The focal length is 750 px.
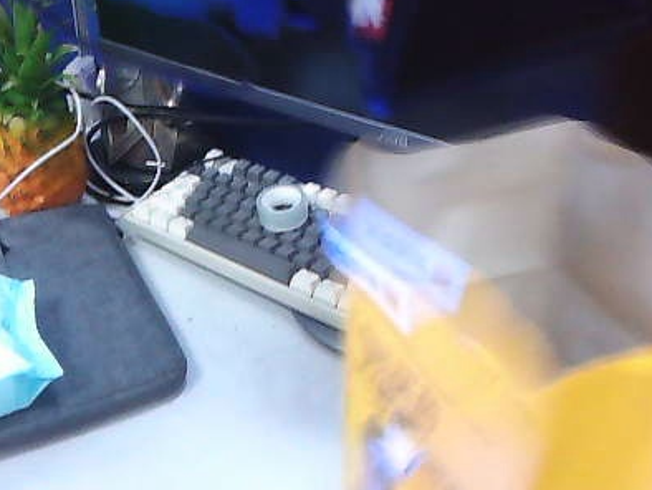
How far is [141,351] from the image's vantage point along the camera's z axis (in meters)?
0.574

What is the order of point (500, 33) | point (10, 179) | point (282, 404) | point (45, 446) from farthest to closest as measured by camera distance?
point (10, 179)
point (282, 404)
point (45, 446)
point (500, 33)

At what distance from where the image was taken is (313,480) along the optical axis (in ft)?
1.682

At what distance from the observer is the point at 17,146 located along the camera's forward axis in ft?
2.279

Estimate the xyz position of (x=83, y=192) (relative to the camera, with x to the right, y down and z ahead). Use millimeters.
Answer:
(-253, -54, 770)

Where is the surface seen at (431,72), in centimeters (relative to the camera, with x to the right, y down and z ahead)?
(2.9, -4.7, 20.9)

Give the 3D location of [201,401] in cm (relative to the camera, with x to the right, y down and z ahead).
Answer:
(-9.5, 11.8, 56.6)

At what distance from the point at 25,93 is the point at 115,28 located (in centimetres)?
10.6

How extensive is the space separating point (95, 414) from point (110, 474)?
4.9cm

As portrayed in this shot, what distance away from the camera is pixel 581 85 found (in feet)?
1.525

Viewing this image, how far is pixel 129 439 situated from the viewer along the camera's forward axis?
0.530 metres

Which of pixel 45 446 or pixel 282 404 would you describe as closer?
pixel 45 446

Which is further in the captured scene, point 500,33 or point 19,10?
point 19,10

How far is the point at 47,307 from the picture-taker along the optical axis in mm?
611

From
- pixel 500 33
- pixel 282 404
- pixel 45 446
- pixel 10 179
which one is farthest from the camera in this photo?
pixel 10 179

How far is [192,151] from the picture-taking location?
796 millimetres

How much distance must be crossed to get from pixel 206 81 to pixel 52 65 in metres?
0.171

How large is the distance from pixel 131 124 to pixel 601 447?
644 millimetres

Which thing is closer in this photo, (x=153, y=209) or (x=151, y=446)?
(x=151, y=446)

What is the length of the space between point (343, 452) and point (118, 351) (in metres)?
0.187

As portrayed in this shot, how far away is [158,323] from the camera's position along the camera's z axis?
60.6cm

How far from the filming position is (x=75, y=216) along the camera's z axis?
0.730 meters

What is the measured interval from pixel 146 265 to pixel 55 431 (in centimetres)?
22.1
